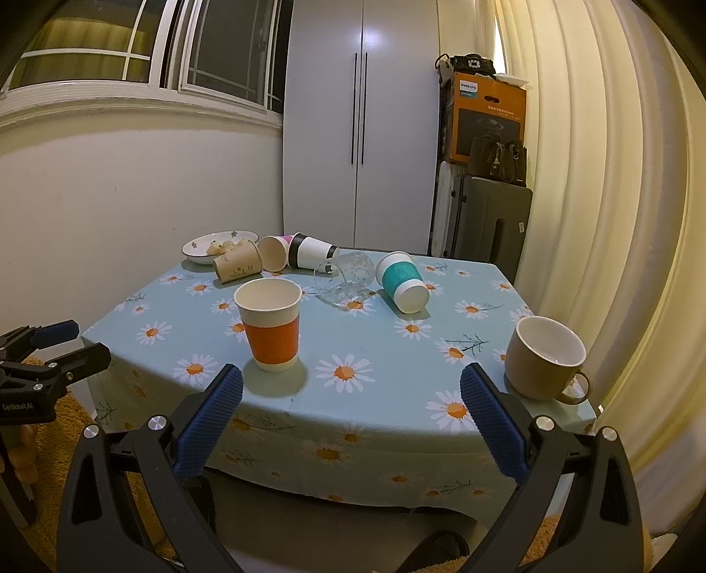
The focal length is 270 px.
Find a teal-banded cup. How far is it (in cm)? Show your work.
Position in the image: (398, 275)
Opposite edges: (386, 255), (418, 311)
Apparent span = sqrt((418 - 386)**2 + (311 - 255)**2) = 64 px
Real span ~ 10.9 cm
Distance = focal length * real span / apparent span = 270 * 10.9 / 64 = 46.0 cm
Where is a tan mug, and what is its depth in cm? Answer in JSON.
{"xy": [538, 378], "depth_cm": 22.6}
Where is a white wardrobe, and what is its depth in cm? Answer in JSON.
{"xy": [361, 92], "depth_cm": 135.7}
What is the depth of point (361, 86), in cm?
133.5
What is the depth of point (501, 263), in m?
1.216
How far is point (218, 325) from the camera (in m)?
0.374
